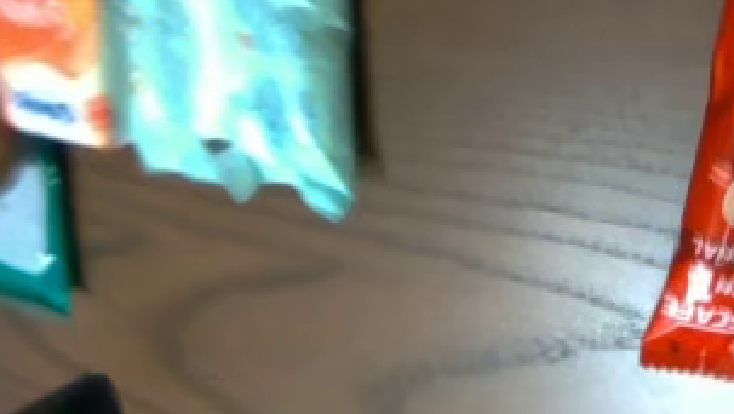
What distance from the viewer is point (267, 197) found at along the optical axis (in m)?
0.27

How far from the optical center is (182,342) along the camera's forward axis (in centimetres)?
31.1

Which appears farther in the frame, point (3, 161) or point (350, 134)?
point (3, 161)

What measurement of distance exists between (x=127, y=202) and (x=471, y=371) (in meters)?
0.14

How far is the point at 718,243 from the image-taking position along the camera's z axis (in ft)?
0.57

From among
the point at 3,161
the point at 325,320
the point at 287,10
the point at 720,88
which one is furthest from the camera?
the point at 3,161

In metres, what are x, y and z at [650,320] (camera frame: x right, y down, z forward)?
(0.071, 0.029, 0.191)

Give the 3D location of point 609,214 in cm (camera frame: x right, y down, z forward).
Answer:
(6.4, 0.2, 20.1)

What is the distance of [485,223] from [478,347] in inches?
1.57

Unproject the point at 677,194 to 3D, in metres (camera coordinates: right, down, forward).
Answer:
(0.078, -0.003, 0.190)

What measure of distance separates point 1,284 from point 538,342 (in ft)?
0.74

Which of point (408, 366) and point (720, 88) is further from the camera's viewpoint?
point (408, 366)

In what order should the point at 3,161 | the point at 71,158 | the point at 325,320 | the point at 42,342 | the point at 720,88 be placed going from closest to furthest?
the point at 720,88, the point at 325,320, the point at 3,161, the point at 71,158, the point at 42,342

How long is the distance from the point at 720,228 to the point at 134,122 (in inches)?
7.06

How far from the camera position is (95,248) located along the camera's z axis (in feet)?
1.05

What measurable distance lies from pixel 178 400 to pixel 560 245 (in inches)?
7.01

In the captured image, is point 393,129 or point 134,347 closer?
point 393,129

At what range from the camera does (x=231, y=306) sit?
0.29 meters

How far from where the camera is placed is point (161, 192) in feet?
0.96

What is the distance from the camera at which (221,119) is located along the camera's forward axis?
0.24m

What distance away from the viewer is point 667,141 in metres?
0.19

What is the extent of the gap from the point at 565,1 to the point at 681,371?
0.324 feet

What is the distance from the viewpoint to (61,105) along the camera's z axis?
262mm
